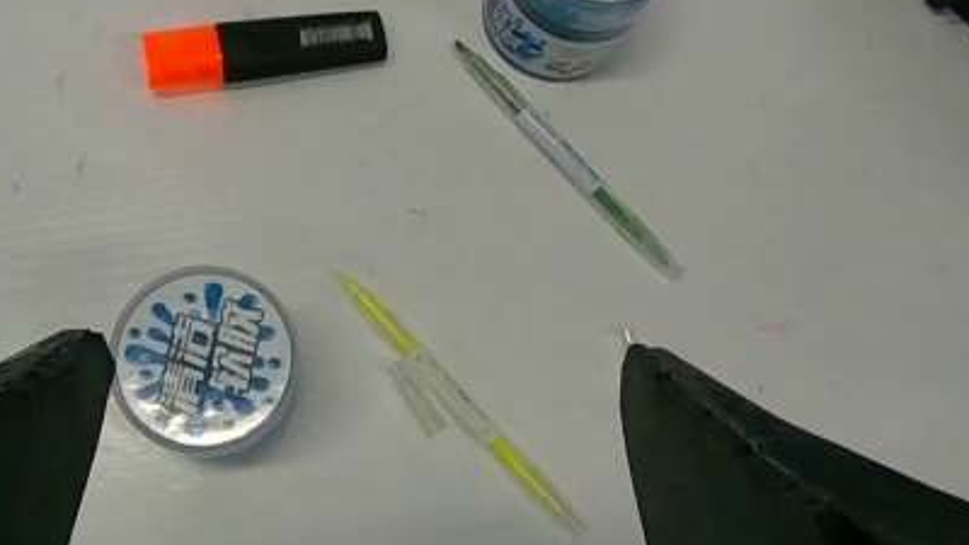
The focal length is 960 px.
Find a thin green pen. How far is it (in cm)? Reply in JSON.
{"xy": [534, 124], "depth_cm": 42.4}
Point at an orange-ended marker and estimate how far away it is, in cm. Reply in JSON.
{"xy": [260, 49], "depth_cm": 40.5}
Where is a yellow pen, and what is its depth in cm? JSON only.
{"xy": [449, 391], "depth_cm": 39.2}
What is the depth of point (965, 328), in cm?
43.6
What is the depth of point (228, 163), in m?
0.407
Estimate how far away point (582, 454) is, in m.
0.398
